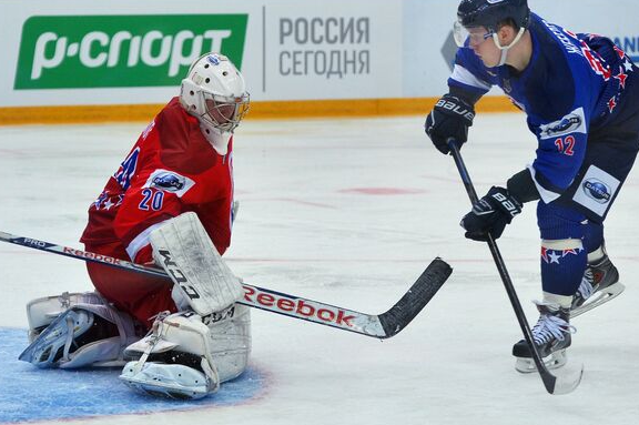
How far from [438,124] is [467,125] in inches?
3.7

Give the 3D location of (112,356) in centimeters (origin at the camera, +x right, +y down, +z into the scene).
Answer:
(-56, 39, 778)

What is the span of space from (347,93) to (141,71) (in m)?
2.21

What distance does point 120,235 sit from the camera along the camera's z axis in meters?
7.46

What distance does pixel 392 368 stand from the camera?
783 cm

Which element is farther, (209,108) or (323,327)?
(323,327)

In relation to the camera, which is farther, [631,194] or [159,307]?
[631,194]

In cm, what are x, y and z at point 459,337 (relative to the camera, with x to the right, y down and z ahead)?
(42, 37, 862)

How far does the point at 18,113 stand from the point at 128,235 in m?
15.4

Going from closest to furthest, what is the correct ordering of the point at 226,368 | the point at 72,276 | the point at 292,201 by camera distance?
the point at 226,368 → the point at 72,276 → the point at 292,201

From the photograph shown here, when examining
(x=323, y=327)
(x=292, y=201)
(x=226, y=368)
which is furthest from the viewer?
(x=292, y=201)

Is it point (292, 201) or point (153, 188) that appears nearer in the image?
point (153, 188)

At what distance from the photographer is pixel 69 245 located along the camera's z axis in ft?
39.2

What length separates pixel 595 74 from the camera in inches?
306

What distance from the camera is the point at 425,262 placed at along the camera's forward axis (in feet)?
37.1

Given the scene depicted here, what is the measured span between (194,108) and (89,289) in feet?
8.96

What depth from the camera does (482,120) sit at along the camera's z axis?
79.9 ft

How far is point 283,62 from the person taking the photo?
23829 mm

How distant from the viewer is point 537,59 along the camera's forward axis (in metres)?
7.51

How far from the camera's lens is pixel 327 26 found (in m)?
24.0

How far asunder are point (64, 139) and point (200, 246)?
13.7 m

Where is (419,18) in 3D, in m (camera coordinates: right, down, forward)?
(0.86, -1.66, 24.79)

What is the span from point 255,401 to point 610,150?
1524 millimetres
